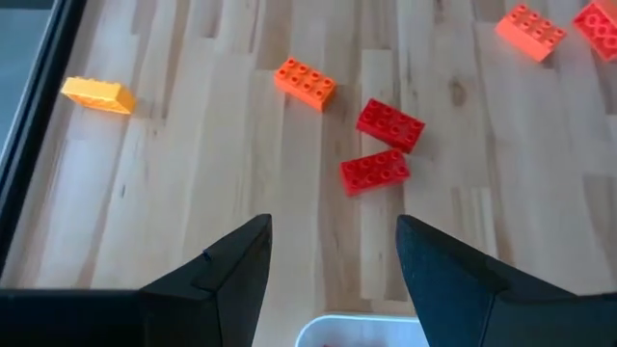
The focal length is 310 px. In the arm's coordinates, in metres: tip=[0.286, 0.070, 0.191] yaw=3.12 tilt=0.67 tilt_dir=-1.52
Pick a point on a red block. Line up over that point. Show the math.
Red block: pixel (384, 121)
Where the gripper would land: (334, 262)
Gap right in the image ≈ 0.054 m
Gap up in the image ≈ 0.139 m
Image right, in the arm's axes = (cos(yaw), sin(yaw)) = (cos(3.12), sin(3.12)) = (-1.000, 0.022)
Image up, in the arm's axes = (-sin(yaw), cos(yaw)) = (-0.022, -1.000)
Move = gap right · image right + gap up · image up = 0.054 · (-1.000, 0.022) + 0.139 · (-0.022, -1.000) = (-0.057, -0.138) m
Target = tip + move = (0.286, 0.070) + (-0.057, -0.138) = (0.229, -0.068) m
Length of the move = √((-0.057)² + (-0.138)²) = 0.149 m
Lined up before moving (within 0.02 m)? 0.149 ≥ 0.02, so no
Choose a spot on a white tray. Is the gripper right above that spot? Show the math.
White tray: pixel (335, 331)
Where the gripper would land: (334, 262)
Gap right in the image ≈ -0.001 m
Gap up in the image ≈ -0.062 m
Image right, in the arm's axes = (cos(yaw), sin(yaw)) = (cos(3.12), sin(3.12)) = (-1.000, 0.022)
Image up, in the arm's axes = (-sin(yaw), cos(yaw)) = (-0.022, -1.000)
Move = gap right · image right + gap up · image up = -0.001 · (-1.000, 0.022) + (-0.062) · (-0.022, -1.000) = (0.002, 0.062) m
Target = tip + move = (0.286, 0.070) + (0.002, 0.062) = (0.288, 0.132) m
Length of the move = √(0.002² + 0.062²) = 0.062 m
Lined up (within 0.02 m)? 0.062 ≥ 0.02, so no
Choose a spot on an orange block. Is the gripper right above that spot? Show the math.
Orange block: pixel (301, 81)
Where the gripper would land: (334, 262)
Gap right in the image ≈ -0.032 m
Gap up in the image ≈ 0.190 m
Image right, in the arm's axes = (cos(yaw), sin(yaw)) = (cos(3.12), sin(3.12)) = (-1.000, 0.022)
Image up, in the arm's axes = (-sin(yaw), cos(yaw)) = (-0.022, -1.000)
Move = gap right · image right + gap up · image up = -0.032 · (-1.000, 0.022) + 0.190 · (-0.022, -1.000) = (0.028, -0.191) m
Target = tip + move = (0.286, 0.070) + (0.028, -0.191) = (0.314, -0.121) m
Length of the move = √(0.028² + (-0.191)²) = 0.193 m
Lined up (within 0.02 m)? 0.193 ≥ 0.02, so no
